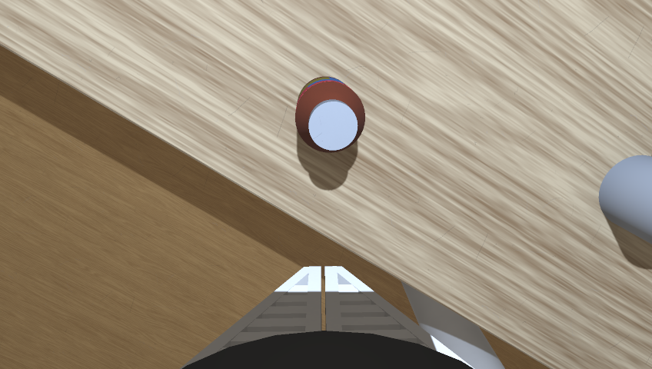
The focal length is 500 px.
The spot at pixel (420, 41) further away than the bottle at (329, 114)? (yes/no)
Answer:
Yes.
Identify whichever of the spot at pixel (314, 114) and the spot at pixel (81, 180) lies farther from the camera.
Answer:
The spot at pixel (81, 180).
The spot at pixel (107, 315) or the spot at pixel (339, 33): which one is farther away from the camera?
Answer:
The spot at pixel (107, 315).
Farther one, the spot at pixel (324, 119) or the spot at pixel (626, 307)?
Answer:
The spot at pixel (626, 307).
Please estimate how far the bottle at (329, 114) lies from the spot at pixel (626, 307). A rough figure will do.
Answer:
About 15 in.
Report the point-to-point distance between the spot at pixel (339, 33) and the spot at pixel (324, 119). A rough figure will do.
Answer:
About 5 in.
